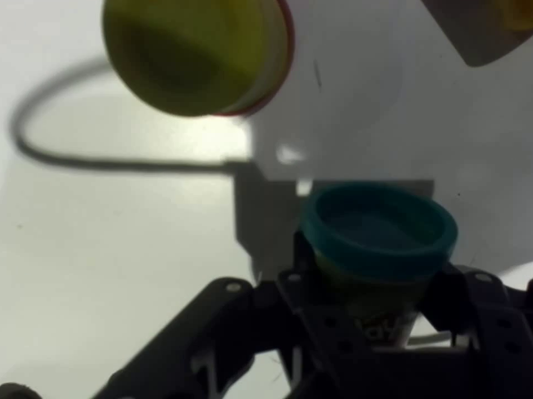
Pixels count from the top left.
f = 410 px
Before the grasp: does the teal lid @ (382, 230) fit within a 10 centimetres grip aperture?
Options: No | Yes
Yes
